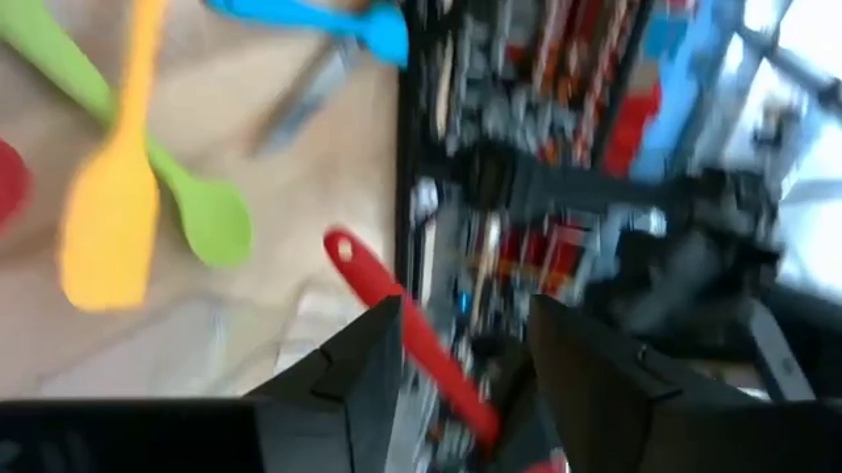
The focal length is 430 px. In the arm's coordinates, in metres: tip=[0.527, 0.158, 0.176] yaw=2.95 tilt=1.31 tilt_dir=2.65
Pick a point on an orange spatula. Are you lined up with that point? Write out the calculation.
Orange spatula: at (112, 199)
Spot straight below the gripper: (23, 217)
Error right in the picture ~ 0.023 m
Error up in the picture ~ -0.005 m (measured in the arm's xy plane; from this camera angle, the point appears above the landing spot)
Picture right, in the arm's axes = (cos(yaw), sin(yaw)) = (cos(2.95), sin(2.95)) = (-0.982, 0.190)
Picture up, in the arm's axes = (-sin(yaw), cos(yaw)) = (-0.190, -0.982)
Move = error right * picture right + error up * picture up = 0.023 * (-0.982, 0.190) + (-0.005) * (-0.190, -0.982) = (-0.022, 0.009) m
New position = tip + move = (0.527, 0.158) + (-0.022, 0.009) = (0.505, 0.167) m
Distance to move = sqrt((-0.022)**2 + 0.009**2) = 0.024 m
Lined up (within 0.02 m)? 0.024 >= 0.02, so no
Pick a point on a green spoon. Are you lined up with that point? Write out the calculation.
Green spoon: at (212, 204)
Spot straight below the gripper: (23, 217)
Error right in the picture ~ 0.076 m
Error up in the picture ~ -0.041 m (measured in the arm's xy plane; from this camera angle, the point appears above the landing spot)
Picture right, in the arm's axes = (cos(yaw), sin(yaw)) = (cos(2.95), sin(2.95)) = (-0.982, 0.190)
Picture up, in the arm's axes = (-sin(yaw), cos(yaw)) = (-0.190, -0.982)
Move = error right * picture right + error up * picture up = 0.076 * (-0.982, 0.190) + (-0.041) * (-0.190, -0.982) = (-0.067, 0.055) m
New position = tip + move = (0.527, 0.158) + (-0.067, 0.055) = (0.460, 0.213) m
Distance to move = sqrt((-0.067)**2 + 0.055**2) = 0.087 m
Lined up (within 0.02 m)? 0.087 >= 0.02, so no
